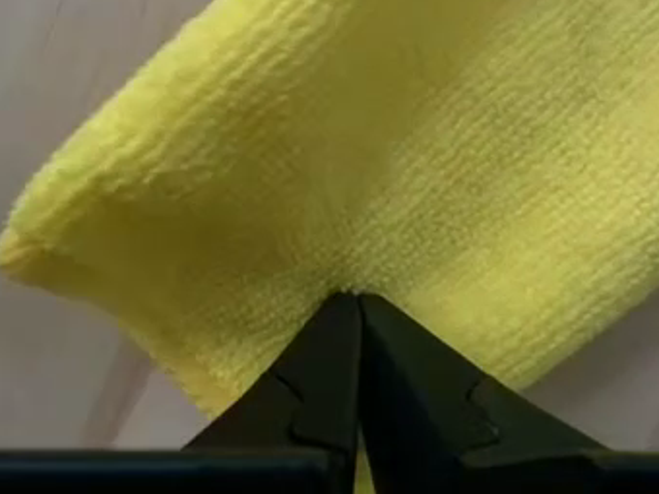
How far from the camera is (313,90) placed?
0.088 m

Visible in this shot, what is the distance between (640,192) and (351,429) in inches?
2.43

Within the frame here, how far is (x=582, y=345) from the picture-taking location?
104mm

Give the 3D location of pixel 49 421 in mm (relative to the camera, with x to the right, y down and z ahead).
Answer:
(-48, 30, 107)

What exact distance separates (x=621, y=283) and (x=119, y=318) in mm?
78

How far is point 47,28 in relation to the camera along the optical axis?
0.095 m

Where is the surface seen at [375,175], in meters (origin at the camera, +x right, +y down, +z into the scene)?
(0.007, -0.011, 0.096)

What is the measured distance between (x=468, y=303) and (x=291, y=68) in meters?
0.046

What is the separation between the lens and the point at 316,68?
0.284 ft

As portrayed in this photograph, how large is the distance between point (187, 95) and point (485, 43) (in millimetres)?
45

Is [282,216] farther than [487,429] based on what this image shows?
Yes

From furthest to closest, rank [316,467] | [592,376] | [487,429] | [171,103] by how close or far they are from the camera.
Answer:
[592,376] → [171,103] → [487,429] → [316,467]

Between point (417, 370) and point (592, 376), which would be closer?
point (417, 370)

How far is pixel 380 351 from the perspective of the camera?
84 millimetres

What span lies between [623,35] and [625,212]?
2.7cm

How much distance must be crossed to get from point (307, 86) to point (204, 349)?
4.5 cm

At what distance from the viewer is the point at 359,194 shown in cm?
9.7

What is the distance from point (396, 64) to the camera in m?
0.091

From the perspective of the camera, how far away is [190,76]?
0.271 ft

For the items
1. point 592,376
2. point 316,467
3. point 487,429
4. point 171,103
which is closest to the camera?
point 316,467

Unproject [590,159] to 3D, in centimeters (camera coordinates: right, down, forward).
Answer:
(4.0, -1.3, 9.7)

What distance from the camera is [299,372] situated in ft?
0.242
